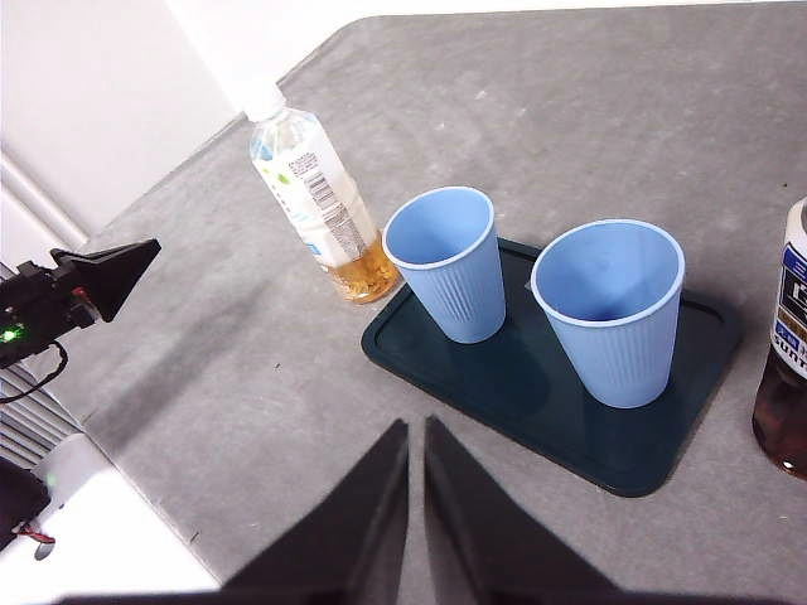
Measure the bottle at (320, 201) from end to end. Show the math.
Physical size: about 21.5 cm
Opposite edges: (251, 83), (377, 297)
Size in the image = sqrt((377 - 251)^2 + (297 - 83)^2) = 248 px
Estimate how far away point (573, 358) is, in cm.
36.1
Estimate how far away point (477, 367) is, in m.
0.45
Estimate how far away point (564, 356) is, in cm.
42.9
